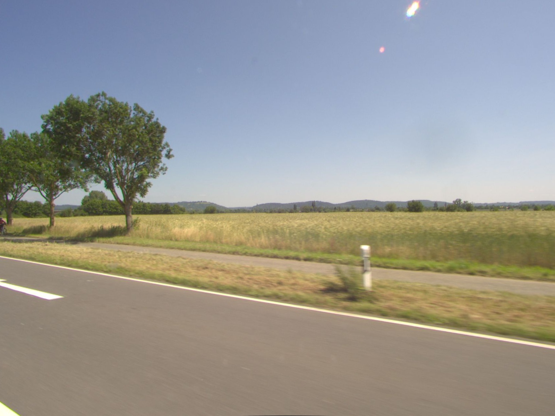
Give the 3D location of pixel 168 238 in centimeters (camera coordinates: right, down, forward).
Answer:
(-693, 187, 2185)

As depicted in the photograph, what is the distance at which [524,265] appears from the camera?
1052cm

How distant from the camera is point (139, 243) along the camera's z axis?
19887mm

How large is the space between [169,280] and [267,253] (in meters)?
6.30

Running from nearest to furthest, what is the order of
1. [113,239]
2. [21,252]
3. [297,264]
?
1. [297,264]
2. [21,252]
3. [113,239]

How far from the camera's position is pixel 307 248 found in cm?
1531

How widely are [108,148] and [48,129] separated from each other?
14.0 feet

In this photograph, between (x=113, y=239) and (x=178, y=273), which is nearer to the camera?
(x=178, y=273)

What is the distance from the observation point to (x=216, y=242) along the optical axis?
19.2 m

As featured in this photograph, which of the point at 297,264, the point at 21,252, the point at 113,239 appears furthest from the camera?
the point at 113,239

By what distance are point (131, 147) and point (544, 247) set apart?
71.7ft

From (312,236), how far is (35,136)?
102 ft

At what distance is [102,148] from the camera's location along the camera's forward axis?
22.6 m

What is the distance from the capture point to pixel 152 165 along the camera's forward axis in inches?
938

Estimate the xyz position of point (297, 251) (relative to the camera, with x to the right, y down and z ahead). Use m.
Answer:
(0.89, 1.87, 15.08)

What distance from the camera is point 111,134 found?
2098 centimetres

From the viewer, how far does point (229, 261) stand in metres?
12.6

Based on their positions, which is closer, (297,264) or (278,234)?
(297,264)

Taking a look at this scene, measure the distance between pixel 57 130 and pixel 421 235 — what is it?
77.2 ft

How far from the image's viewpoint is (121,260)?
10.8 metres

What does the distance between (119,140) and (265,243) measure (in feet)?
46.7

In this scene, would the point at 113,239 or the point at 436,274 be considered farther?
the point at 113,239

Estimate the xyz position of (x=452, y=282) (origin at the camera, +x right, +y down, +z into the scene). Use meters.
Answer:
(4.42, 1.82, 8.49)
